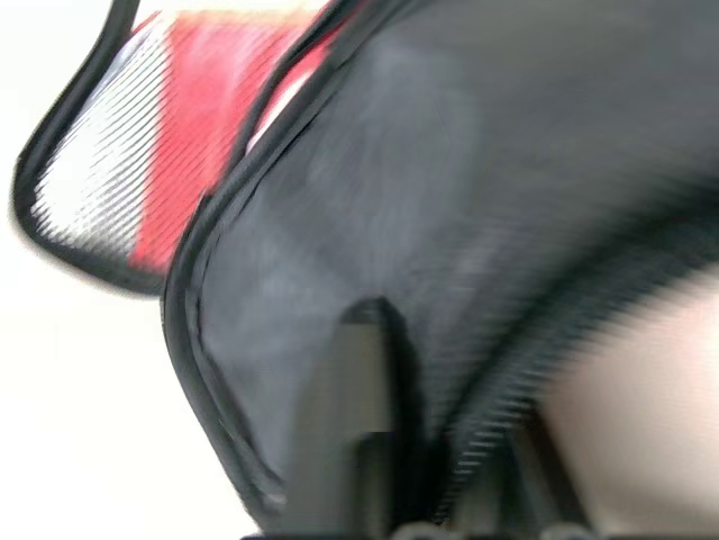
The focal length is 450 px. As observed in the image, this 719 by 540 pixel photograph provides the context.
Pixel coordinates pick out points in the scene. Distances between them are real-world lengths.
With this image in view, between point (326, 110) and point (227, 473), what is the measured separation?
0.107m

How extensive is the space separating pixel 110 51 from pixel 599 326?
19.8 centimetres

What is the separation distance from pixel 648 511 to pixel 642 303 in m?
0.059

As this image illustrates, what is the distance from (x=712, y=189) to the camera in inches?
2.72

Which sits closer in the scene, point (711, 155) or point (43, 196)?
point (711, 155)

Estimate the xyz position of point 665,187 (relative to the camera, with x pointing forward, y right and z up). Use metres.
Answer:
(0.072, 0.052, 0.014)

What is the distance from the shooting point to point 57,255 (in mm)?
167

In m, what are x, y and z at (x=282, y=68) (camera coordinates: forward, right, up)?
(0.148, -0.024, 0.068)

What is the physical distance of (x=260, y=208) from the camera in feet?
0.449

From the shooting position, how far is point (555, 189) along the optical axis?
8.2 cm

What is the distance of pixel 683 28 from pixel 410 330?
8.4cm

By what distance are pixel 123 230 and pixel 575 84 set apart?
0.151 m

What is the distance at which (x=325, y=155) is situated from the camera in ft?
0.419

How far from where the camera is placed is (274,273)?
0.404 ft

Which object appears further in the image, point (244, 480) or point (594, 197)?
point (244, 480)

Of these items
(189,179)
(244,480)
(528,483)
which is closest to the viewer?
(528,483)

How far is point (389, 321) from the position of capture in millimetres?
88

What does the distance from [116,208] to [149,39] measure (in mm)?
68

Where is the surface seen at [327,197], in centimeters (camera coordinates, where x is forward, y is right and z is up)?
(12.1, -0.7, 2.0)

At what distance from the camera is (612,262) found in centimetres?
7.2

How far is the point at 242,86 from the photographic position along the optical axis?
0.505ft

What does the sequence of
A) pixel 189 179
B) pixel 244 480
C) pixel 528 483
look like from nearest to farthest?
pixel 528 483 < pixel 244 480 < pixel 189 179

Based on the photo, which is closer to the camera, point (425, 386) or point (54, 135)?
point (425, 386)
